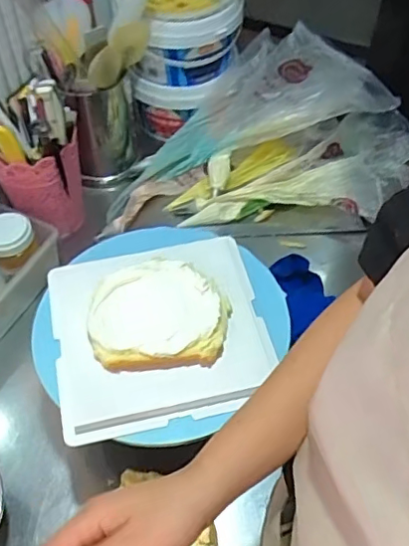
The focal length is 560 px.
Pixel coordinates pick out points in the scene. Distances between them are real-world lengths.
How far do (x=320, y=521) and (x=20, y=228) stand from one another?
0.607 metres

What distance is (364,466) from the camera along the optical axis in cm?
26.8

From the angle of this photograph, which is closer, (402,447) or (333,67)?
(402,447)

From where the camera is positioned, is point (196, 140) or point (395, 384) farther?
point (196, 140)

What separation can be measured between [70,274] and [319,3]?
2.676ft

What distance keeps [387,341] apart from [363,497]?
76mm

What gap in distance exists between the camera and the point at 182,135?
0.972 metres

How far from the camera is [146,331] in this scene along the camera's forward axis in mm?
594

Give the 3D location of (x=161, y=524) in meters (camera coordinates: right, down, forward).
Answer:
(-0.028, 0.164, 0.355)

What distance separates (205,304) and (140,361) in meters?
0.096

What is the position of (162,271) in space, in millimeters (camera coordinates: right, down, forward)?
(-49, -2, 650)

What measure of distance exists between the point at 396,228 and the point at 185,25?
649mm

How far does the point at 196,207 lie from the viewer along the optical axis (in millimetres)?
943

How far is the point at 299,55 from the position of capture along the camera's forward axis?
91.3cm

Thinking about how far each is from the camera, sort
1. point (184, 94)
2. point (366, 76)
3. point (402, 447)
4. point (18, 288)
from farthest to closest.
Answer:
1. point (184, 94)
2. point (366, 76)
3. point (18, 288)
4. point (402, 447)

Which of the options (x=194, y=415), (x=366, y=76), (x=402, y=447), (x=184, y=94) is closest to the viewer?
(x=402, y=447)

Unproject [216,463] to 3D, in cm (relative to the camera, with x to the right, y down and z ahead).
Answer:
(0.9, 13.8, 39.7)

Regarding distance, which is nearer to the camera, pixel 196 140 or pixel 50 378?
pixel 50 378

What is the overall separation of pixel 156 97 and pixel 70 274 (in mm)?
449

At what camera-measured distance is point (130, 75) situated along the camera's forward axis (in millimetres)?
970

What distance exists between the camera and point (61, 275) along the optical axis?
0.693 meters

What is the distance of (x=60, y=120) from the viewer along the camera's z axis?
0.737m

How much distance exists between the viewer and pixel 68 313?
0.653 metres
